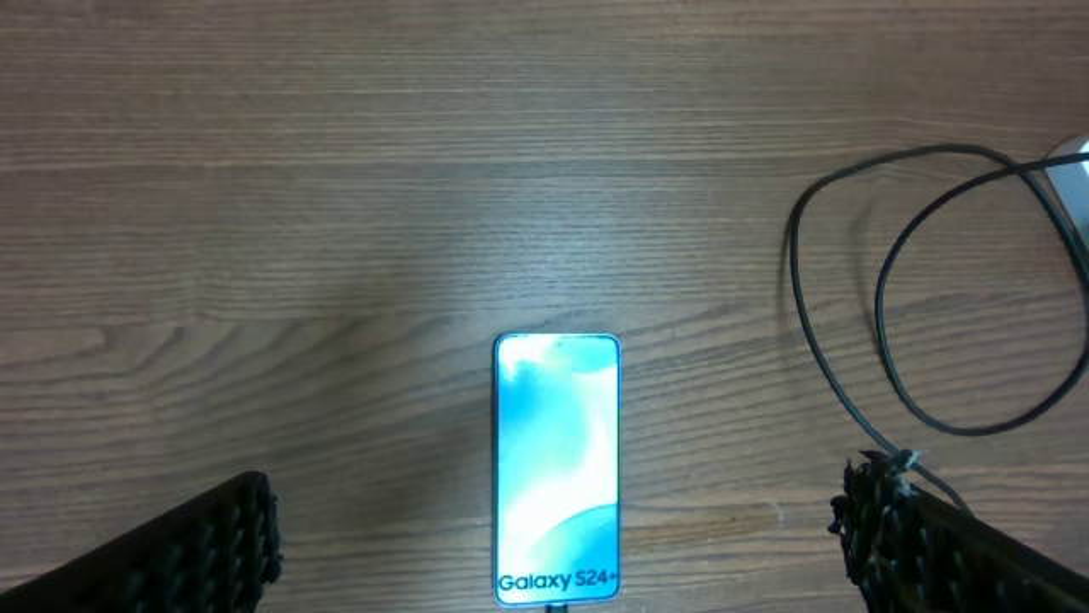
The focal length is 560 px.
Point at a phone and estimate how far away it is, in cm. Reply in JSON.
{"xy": [557, 368], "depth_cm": 32.9}
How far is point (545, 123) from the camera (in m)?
0.343
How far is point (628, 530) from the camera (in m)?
0.341
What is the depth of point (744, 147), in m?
0.363
